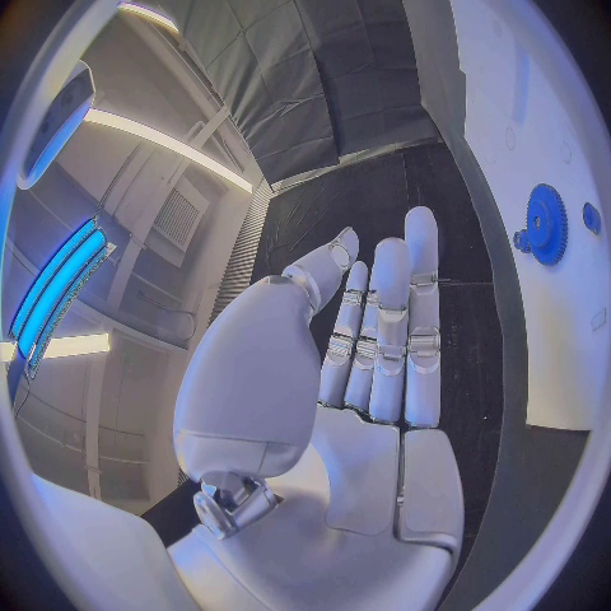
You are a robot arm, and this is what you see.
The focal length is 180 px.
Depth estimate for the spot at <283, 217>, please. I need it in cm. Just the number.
116.4
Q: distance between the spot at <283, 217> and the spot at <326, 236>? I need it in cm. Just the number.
43.2
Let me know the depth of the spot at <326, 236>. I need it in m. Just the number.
0.907
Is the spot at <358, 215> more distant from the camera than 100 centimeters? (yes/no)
no
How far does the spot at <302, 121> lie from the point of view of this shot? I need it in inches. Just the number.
34.0
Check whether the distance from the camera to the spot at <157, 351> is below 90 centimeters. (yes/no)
no
